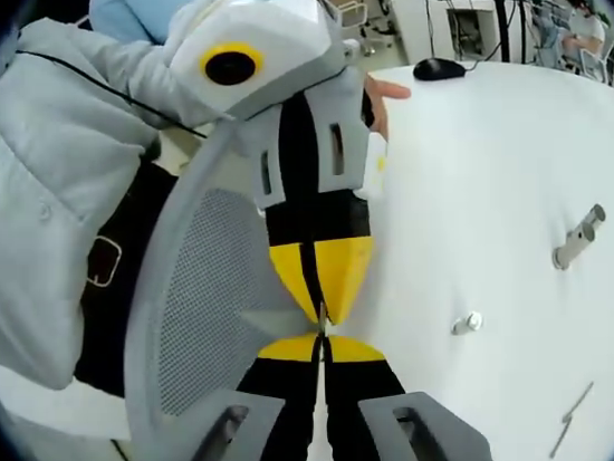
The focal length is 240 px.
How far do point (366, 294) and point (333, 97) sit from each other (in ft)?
0.605

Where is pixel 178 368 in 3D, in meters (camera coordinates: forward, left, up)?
(0.168, 0.121, -0.128)

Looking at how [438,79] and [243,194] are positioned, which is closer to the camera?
[243,194]

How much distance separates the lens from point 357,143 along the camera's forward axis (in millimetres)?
98

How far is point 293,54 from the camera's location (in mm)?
79

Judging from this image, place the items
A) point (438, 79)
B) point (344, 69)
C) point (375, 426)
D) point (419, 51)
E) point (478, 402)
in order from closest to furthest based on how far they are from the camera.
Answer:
1. point (375, 426)
2. point (344, 69)
3. point (478, 402)
4. point (438, 79)
5. point (419, 51)

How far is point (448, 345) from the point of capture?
16.6 centimetres

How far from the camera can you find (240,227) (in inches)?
9.47

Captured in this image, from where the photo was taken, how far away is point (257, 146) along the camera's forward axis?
13.3 centimetres

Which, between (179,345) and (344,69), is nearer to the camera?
(344,69)

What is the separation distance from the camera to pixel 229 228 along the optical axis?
23.3 cm

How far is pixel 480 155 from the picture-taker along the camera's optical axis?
231mm

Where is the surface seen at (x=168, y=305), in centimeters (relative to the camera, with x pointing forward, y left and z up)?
(18.1, 12.7, -6.7)

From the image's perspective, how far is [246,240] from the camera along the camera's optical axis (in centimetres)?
24.3

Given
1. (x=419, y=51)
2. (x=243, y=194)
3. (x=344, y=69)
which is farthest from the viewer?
(x=419, y=51)

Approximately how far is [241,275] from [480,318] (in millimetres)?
217

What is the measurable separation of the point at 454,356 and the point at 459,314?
40 millimetres

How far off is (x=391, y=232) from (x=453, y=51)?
1945 mm

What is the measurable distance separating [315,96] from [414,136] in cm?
24.7

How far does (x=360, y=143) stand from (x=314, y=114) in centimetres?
3.0

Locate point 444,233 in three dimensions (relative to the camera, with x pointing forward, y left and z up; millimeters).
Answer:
(216, -142, -3)

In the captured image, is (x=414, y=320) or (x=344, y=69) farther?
(x=414, y=320)

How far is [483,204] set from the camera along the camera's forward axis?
20.6 cm
